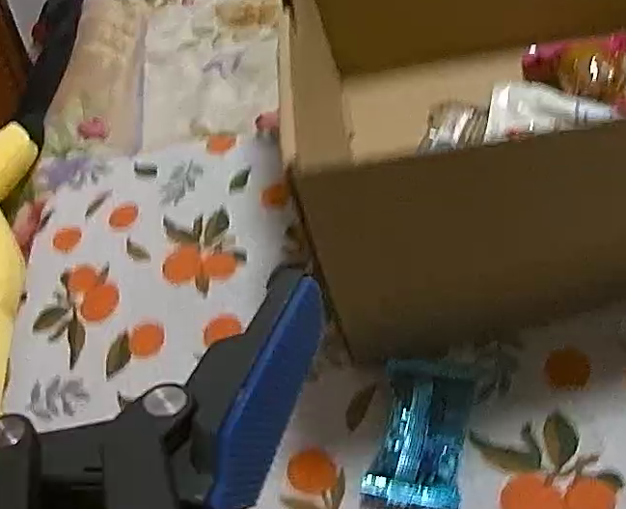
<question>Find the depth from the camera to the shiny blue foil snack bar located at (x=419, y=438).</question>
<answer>21.7 cm</answer>
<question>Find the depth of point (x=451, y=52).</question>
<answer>38.8 cm</answer>
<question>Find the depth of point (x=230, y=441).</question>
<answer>8.3 cm</answer>
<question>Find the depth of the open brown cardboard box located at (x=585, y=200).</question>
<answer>18.3 cm</answer>
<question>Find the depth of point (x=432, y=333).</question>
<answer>24.0 cm</answer>
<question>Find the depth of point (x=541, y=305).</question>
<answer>23.6 cm</answer>
